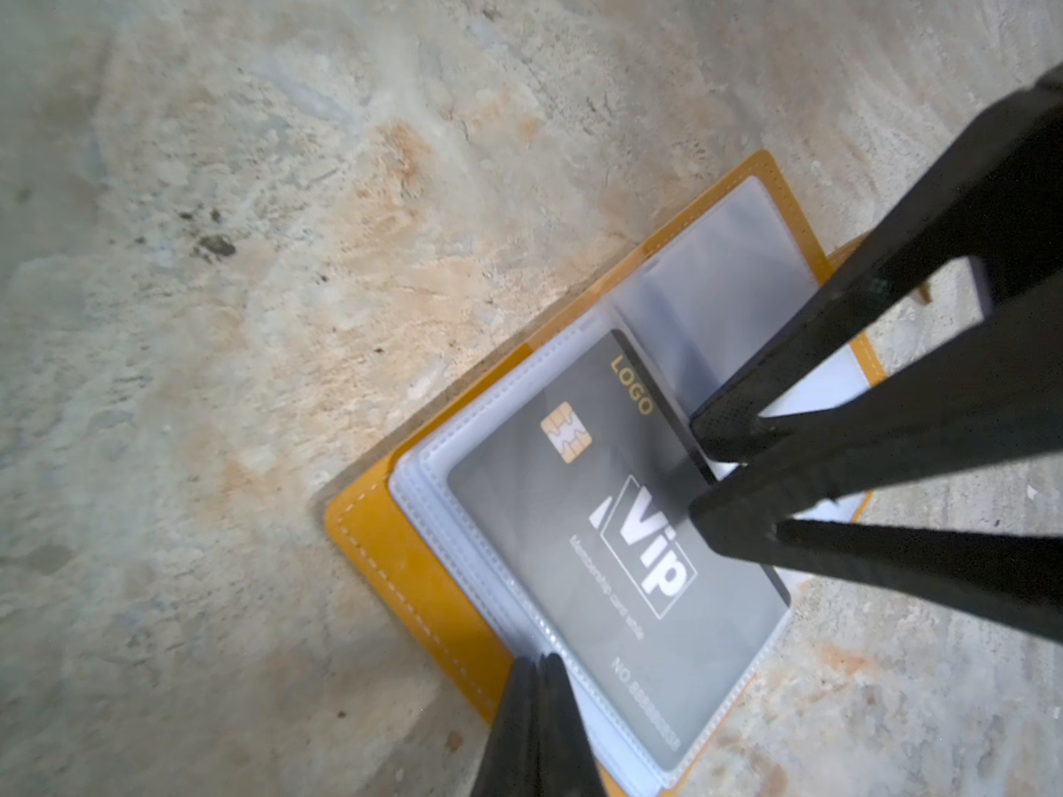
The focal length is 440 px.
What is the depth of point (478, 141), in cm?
11.2
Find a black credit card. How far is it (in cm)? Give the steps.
Pixel: (578, 485)
Opposite edges: (529, 401), (735, 682)
Apparent size = sqrt((735 - 529)**2 + (682 - 401)**2) = 348 px
True size ~ 8.5 cm
Depth = focal length * true size / apparent size = 440 * 8.5 / 348 = 10.7 cm
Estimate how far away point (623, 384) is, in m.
0.108
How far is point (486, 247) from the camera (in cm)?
11.0
